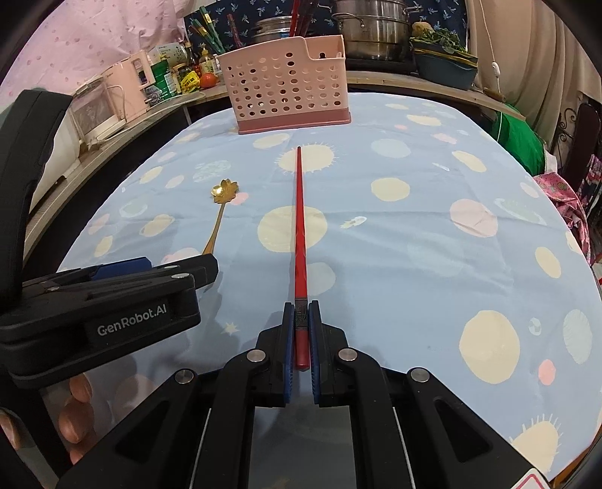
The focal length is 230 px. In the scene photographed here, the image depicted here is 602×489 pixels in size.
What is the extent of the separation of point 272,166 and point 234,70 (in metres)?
0.190

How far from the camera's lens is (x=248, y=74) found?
0.853ft

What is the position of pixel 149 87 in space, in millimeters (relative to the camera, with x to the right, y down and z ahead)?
(-574, -621, 560)

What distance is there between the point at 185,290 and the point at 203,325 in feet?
0.205

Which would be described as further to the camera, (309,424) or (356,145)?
(356,145)

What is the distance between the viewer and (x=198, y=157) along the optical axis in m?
0.307

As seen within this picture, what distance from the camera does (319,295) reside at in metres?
0.136

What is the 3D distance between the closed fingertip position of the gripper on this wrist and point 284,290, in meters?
0.022

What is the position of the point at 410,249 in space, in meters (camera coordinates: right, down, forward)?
(0.073, -0.002, 0.147)

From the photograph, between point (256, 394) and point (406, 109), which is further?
point (406, 109)

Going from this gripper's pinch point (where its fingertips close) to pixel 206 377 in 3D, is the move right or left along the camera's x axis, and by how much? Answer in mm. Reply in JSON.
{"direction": "left", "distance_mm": 34}

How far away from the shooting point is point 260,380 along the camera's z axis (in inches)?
2.61

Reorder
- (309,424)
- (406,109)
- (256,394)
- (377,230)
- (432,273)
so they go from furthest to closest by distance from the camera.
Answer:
(406,109) → (377,230) → (432,273) → (309,424) → (256,394)

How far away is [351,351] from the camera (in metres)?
0.076

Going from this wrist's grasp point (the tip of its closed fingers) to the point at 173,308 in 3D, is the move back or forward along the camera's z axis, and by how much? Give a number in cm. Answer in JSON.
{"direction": "back", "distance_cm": 5.0}

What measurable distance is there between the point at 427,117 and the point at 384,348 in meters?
0.398

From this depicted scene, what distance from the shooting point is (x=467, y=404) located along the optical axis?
0.255 ft

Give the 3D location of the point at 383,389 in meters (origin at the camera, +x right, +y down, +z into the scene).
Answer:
(0.024, 0.040, 0.057)

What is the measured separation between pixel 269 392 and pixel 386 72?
2.992ft

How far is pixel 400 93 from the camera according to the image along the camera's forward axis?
48.7cm

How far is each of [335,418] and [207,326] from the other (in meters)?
0.092

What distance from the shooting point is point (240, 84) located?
275mm

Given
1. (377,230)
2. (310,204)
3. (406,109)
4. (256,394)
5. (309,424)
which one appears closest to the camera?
(256,394)

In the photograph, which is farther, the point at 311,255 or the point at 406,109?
the point at 406,109

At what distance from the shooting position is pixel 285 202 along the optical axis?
19.8 centimetres

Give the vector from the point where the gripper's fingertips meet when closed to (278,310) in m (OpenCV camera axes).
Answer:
(-0.015, -0.003, 0.004)

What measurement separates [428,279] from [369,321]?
0.157ft
